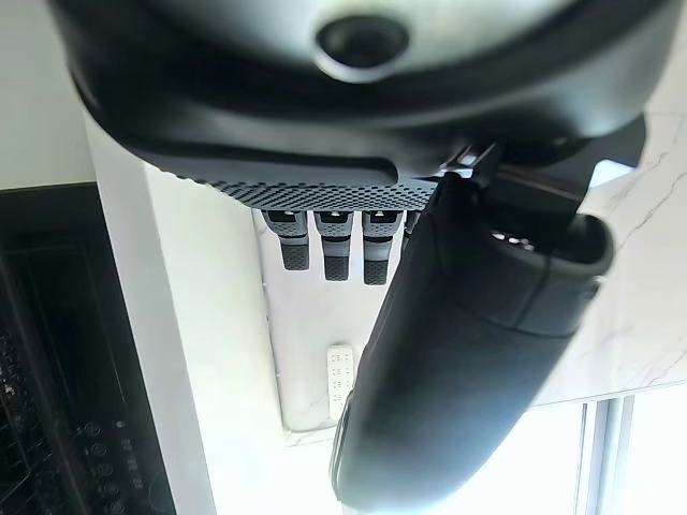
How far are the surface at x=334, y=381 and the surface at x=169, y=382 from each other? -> about 569 mm
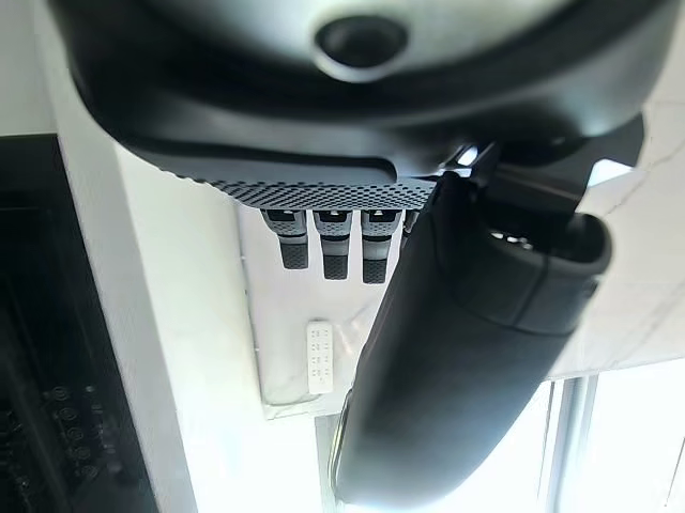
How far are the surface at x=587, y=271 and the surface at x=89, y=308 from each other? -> about 316 mm
